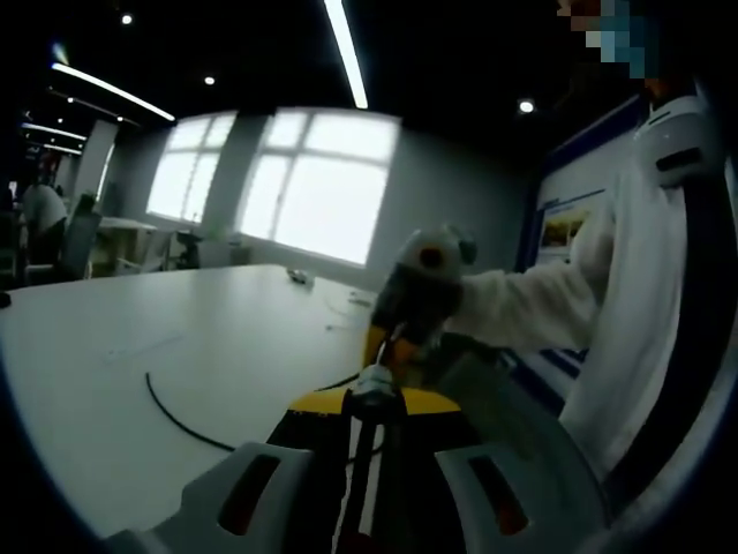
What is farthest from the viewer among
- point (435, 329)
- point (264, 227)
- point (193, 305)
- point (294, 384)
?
point (264, 227)

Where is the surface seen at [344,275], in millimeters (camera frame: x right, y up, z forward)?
(-302, 40, 2601)

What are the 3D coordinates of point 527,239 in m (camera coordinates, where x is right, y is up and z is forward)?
(1.603, 0.408, 2.144)

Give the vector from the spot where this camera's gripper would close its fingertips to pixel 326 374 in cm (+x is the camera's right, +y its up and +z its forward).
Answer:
(-12.4, -19.2, 48.6)

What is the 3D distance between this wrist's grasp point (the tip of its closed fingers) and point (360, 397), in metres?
0.02

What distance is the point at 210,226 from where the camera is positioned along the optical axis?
261.2 centimetres

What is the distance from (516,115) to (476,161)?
0.73 metres

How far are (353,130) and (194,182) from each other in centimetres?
232.9

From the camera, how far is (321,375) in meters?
0.59

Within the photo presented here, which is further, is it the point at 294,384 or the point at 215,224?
the point at 215,224

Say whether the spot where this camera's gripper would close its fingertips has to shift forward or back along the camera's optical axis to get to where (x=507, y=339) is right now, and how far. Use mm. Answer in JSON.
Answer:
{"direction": "forward", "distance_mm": 214}

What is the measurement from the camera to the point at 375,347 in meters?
0.23

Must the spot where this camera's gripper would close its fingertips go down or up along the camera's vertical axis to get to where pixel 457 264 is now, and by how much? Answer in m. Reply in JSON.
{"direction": "up", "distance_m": 0.074}

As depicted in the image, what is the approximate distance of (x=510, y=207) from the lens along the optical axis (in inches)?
91.66

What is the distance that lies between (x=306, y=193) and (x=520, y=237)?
2430mm

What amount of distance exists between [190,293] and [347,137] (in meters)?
2.37

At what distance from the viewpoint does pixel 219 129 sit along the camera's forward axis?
2.48 metres

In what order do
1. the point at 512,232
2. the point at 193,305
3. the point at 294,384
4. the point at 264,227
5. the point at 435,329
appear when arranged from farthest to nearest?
the point at 264,227
the point at 512,232
the point at 193,305
the point at 294,384
the point at 435,329

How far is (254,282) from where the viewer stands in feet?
4.42

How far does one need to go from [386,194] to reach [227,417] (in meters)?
2.44

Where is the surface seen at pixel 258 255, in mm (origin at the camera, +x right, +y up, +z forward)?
(-1346, 276, 2671)

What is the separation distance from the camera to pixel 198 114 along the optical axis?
2427 millimetres

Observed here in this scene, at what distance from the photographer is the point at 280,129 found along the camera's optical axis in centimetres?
248.5

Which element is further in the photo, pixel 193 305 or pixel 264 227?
pixel 264 227

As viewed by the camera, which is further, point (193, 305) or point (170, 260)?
point (170, 260)

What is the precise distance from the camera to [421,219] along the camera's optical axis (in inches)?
96.06

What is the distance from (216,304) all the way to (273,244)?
1950mm
